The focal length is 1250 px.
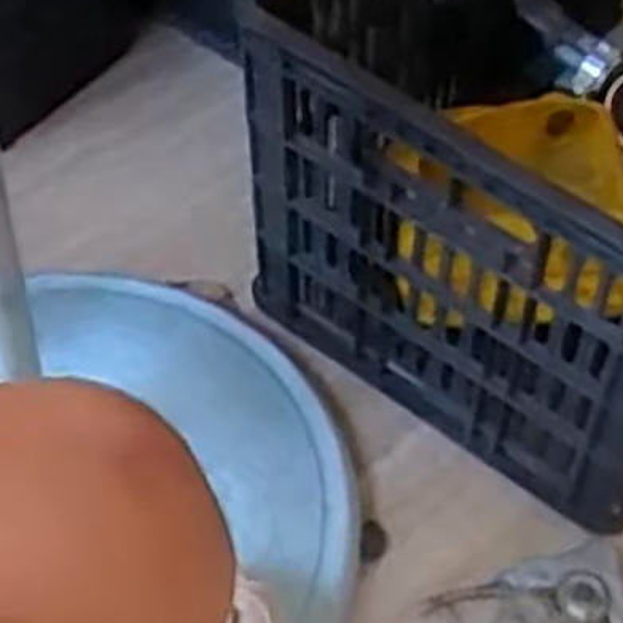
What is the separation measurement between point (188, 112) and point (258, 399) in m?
0.300

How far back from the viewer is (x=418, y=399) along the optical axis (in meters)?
0.856

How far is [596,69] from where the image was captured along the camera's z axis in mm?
975

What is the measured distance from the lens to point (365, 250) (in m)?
0.788

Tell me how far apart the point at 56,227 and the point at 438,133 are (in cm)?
38.9

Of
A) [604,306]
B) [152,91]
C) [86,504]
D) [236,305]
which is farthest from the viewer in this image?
[152,91]

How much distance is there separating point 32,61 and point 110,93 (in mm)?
114

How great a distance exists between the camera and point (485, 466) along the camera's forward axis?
0.837 meters

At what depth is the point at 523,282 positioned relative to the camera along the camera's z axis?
0.696 m

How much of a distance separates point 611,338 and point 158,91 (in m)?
0.511

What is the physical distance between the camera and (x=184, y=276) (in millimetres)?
929

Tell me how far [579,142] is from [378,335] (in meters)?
0.227

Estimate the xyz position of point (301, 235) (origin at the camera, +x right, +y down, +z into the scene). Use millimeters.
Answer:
(-6, -50, 822)

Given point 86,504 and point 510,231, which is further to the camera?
point 510,231

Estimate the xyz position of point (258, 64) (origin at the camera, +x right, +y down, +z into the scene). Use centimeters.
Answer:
(-2.9, -14.1, 72.6)

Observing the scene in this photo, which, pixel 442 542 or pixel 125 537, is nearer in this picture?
pixel 125 537

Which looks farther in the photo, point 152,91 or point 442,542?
point 152,91

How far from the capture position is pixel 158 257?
3.094 feet

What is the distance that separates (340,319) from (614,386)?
0.233m

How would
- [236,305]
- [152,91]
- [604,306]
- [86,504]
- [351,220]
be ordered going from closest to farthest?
[86,504] < [604,306] < [351,220] < [236,305] < [152,91]

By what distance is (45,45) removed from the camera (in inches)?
37.25

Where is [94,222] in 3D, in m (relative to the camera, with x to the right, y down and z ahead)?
(-0.161, -0.067, 0.964)

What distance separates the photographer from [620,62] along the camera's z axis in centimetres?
97.6
